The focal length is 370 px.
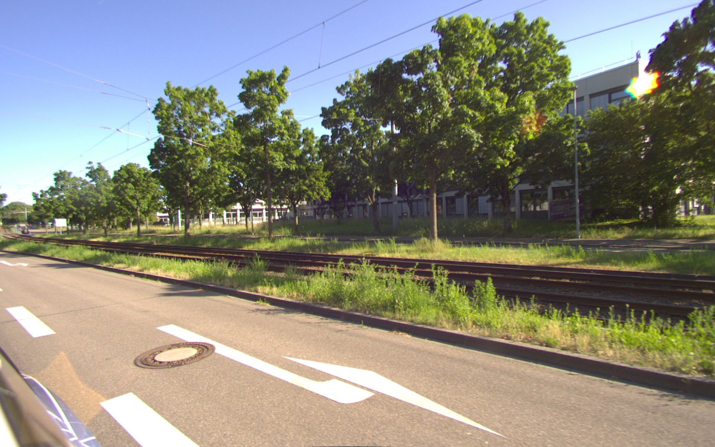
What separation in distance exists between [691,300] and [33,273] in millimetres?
19083

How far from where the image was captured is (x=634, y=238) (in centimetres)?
2044

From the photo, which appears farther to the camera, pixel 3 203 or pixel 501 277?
pixel 3 203

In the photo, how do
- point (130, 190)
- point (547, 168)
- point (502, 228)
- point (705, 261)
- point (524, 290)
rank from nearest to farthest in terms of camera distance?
point (524, 290), point (705, 261), point (547, 168), point (502, 228), point (130, 190)

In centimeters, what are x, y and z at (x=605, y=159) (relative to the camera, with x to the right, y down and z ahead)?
(1787, -430, 2618)

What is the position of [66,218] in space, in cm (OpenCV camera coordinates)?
(-5535, -77, 7196)

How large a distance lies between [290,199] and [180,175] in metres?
14.7

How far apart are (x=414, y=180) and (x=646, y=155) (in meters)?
17.0

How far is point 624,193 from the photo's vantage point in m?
24.0

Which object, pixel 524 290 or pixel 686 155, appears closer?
pixel 524 290

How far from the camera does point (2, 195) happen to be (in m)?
43.9

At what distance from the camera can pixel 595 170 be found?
26607 millimetres

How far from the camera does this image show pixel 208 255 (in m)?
19.7

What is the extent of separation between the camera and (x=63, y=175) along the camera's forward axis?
6280cm

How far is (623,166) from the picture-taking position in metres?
26.3

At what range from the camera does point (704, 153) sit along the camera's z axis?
18102 mm

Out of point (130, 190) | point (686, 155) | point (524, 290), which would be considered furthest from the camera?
point (130, 190)

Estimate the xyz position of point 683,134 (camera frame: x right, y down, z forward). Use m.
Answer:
(20.45, -5.26, 22.95)

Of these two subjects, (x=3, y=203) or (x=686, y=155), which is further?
(x=3, y=203)

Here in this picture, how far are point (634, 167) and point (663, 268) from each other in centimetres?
2136

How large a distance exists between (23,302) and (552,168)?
27.3 metres

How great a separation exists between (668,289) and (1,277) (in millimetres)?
18775

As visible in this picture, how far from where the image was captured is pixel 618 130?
83.6ft
